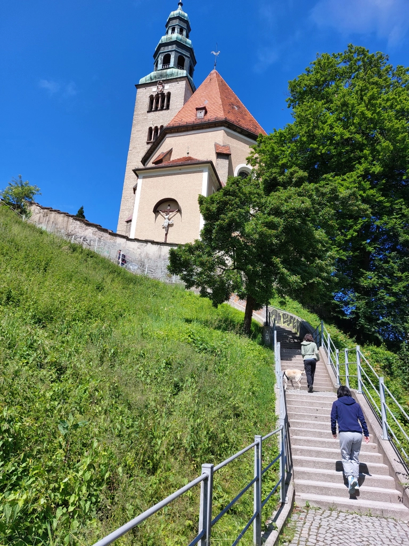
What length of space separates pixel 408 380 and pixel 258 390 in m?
8.10

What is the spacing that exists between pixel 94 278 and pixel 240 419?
7478mm

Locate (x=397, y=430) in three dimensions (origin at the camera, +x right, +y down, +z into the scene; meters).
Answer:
(4.21, 3.44, 7.62)

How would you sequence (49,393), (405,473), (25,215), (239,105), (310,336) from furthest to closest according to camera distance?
(239,105)
(25,215)
(310,336)
(405,473)
(49,393)

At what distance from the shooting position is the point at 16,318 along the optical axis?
6770 mm

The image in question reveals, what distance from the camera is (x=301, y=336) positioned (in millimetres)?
14570

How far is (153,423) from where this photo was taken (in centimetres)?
466

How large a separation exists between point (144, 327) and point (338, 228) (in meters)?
10.6

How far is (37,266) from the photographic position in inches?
405

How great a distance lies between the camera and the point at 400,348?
15.0 m

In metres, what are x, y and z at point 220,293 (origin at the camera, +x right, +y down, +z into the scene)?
(0.54, 0.70, 11.89)

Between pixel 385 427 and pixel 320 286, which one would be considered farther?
pixel 320 286

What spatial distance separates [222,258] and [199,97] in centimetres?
2197

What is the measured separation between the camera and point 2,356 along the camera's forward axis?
5.14 meters

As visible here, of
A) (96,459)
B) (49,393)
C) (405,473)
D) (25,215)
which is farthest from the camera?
(25,215)

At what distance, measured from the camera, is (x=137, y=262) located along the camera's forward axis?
17938mm

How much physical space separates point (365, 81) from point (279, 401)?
1632 centimetres

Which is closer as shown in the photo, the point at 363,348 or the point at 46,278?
the point at 46,278

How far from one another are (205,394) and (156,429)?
179cm

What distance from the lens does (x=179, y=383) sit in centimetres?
634

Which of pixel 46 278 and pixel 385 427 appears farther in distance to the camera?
pixel 46 278

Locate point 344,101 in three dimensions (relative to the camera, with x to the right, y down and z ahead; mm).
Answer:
(6507, -7970, 16234)

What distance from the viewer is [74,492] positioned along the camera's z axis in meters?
3.24
